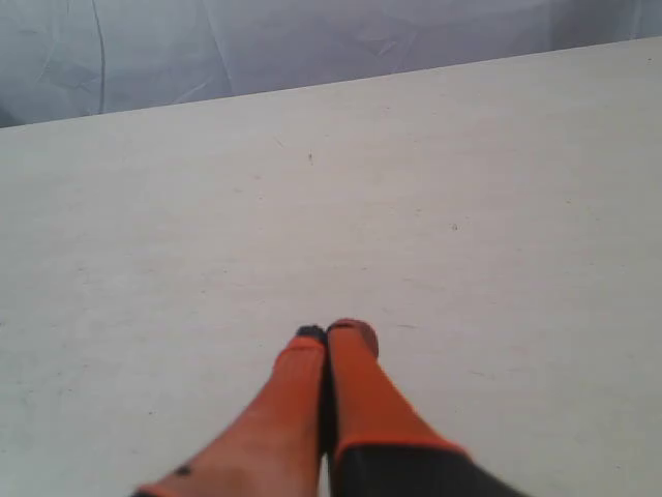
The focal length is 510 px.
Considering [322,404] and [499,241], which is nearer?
[322,404]

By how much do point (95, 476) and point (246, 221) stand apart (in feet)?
0.733

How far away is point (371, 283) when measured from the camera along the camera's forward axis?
0.364 m

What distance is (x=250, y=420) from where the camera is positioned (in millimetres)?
77

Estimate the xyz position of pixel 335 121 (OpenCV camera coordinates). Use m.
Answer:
(0.007, -0.118, 0.565)

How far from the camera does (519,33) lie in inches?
29.46

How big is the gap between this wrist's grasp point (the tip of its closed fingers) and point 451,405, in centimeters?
18.8

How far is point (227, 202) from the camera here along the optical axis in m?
0.473

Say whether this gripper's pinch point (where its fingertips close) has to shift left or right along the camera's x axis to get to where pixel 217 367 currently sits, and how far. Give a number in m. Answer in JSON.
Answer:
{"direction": "left", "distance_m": 0.071}

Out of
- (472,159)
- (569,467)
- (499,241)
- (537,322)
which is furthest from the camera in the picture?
(472,159)

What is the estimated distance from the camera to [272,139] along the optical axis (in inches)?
21.89

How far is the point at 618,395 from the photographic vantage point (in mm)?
272

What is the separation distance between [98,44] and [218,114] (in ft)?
1.053

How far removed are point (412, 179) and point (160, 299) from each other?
0.234m

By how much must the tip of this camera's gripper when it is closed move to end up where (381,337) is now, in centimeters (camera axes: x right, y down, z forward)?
(3.3, 3.8, 20.6)

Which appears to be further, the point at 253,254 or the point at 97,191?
the point at 97,191

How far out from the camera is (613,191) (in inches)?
15.74

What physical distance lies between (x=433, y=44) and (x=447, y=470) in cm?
77.5

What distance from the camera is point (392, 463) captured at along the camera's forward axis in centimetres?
6.6

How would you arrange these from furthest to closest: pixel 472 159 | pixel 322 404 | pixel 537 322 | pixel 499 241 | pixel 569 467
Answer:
pixel 472 159, pixel 499 241, pixel 537 322, pixel 569 467, pixel 322 404

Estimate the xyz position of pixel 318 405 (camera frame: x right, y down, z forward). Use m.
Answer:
(-0.002, 0.030, 0.087)

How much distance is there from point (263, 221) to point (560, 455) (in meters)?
0.280

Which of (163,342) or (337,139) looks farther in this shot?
(337,139)

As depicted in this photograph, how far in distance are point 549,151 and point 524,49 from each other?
1.247ft

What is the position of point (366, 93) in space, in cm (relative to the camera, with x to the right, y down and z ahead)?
(4.4, -16.0, 60.9)

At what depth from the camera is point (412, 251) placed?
15.09 inches

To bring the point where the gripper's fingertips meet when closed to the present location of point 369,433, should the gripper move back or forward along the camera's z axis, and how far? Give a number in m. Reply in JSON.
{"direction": "back", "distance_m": 0.046}
